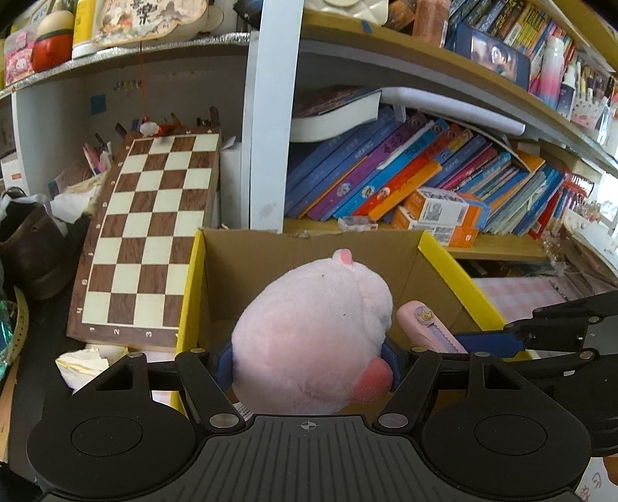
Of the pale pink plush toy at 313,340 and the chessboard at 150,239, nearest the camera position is the pale pink plush toy.
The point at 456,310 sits 24.4 cm from the camera.
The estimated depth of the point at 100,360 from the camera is 19.0 cm.
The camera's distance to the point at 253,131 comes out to 26.6 cm.
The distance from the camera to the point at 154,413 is 5.8 cm.
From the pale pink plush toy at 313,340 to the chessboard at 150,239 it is 23.4 cm.
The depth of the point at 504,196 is 44.0 cm.
